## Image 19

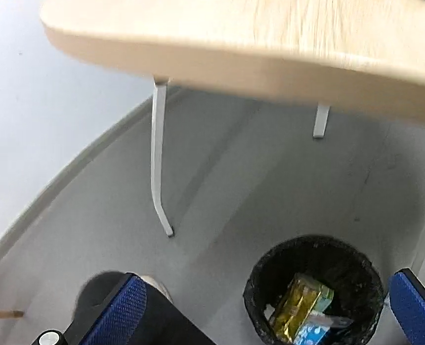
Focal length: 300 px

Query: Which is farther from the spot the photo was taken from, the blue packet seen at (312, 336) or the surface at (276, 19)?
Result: the blue packet seen at (312, 336)
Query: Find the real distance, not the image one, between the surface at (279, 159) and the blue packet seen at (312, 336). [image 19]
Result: about 630 mm
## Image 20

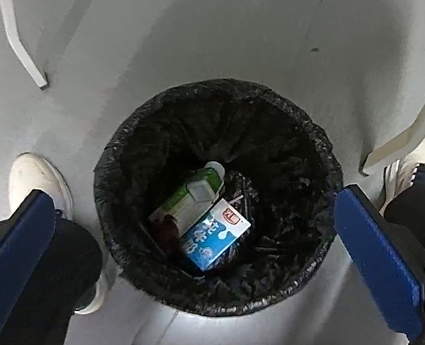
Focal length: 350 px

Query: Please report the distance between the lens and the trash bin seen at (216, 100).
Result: about 396 mm
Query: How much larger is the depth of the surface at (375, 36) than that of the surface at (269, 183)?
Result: about 216 mm
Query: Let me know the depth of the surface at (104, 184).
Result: about 346 mm
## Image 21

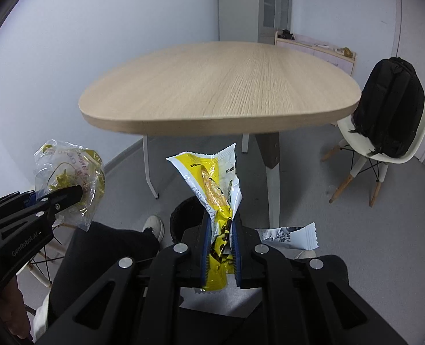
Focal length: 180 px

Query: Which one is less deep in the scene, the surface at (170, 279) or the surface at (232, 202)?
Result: the surface at (170, 279)
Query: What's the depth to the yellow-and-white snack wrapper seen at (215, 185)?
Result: about 127 mm
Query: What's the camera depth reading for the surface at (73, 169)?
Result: about 131 mm
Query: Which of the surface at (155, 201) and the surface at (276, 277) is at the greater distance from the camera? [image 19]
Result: the surface at (155, 201)
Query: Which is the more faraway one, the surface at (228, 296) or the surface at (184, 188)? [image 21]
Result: the surface at (184, 188)
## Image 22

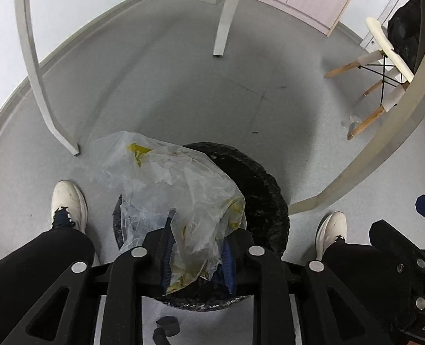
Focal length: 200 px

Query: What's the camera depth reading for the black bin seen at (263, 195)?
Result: about 321 mm
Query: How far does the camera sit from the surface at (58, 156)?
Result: about 502 mm
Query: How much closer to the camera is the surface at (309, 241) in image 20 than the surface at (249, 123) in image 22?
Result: 274 mm
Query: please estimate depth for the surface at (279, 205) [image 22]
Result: about 299 mm
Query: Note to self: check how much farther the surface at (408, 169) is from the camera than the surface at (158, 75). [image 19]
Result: about 825 mm
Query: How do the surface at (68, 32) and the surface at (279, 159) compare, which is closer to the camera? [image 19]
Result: the surface at (68, 32)
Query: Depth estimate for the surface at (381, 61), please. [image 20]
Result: about 712 mm
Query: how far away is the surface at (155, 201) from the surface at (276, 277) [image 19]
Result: about 358 mm
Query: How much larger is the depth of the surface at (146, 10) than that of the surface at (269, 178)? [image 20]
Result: about 188 mm
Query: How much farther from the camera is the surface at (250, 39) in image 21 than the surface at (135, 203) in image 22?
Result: 1019 mm
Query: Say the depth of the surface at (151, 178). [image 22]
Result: about 91 mm
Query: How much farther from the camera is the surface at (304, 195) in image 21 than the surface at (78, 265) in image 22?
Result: 892 mm
